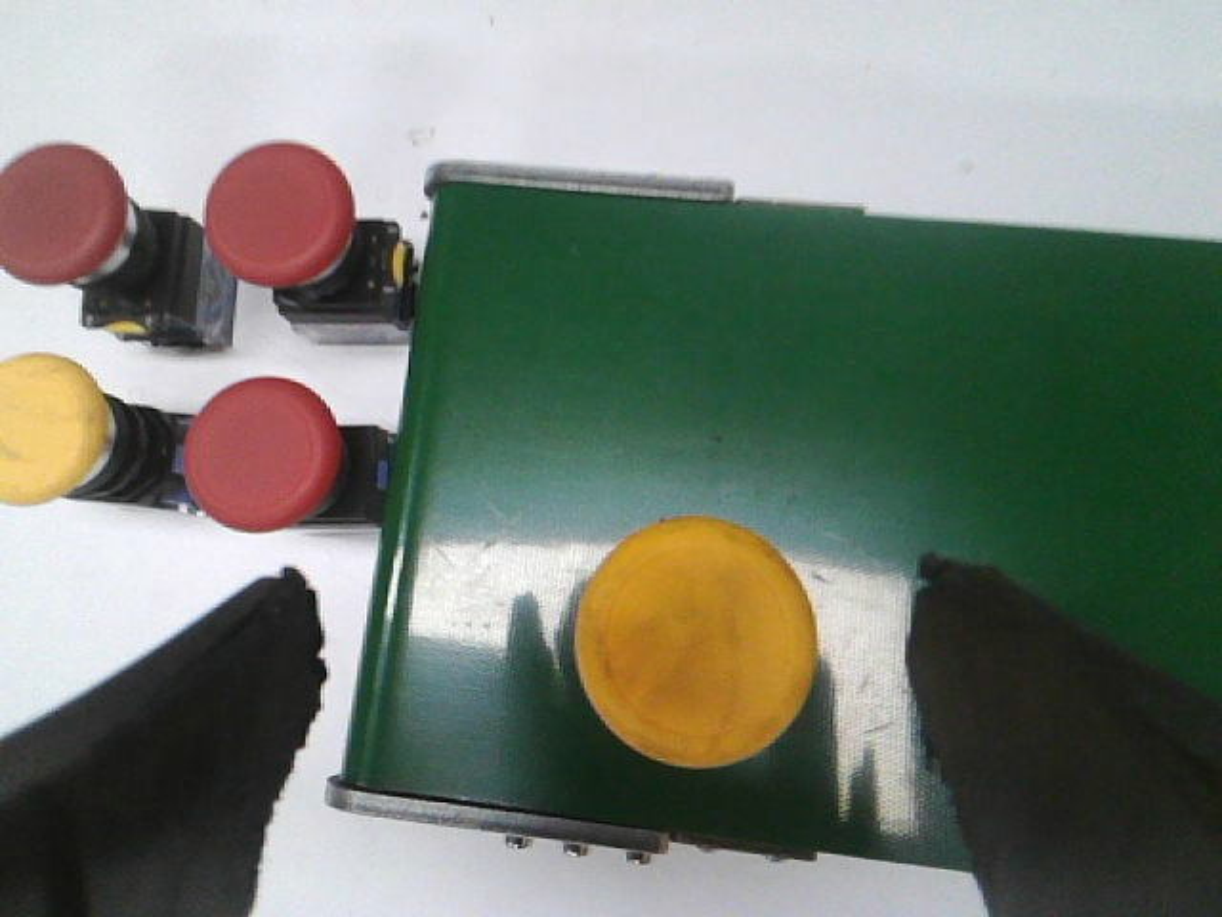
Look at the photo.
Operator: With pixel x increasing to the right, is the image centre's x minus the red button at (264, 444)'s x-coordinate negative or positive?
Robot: positive
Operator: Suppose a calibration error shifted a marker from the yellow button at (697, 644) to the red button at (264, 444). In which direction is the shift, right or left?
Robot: left
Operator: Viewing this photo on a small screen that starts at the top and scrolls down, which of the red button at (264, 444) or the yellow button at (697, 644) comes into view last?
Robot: the yellow button
